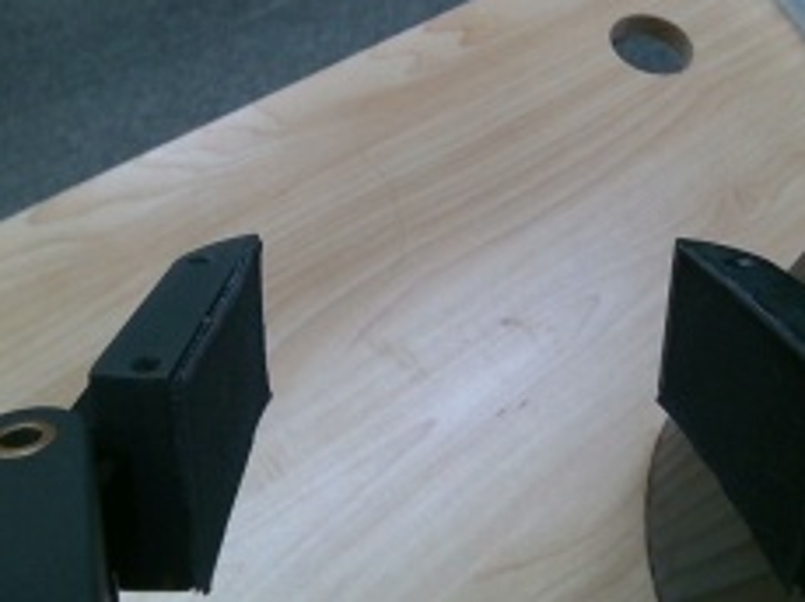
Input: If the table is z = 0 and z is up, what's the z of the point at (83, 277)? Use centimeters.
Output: It's 0 centimetres up.
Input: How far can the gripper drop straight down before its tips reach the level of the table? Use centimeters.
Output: The drop is 20 centimetres.
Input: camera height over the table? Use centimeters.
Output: The camera is at 30 centimetres.
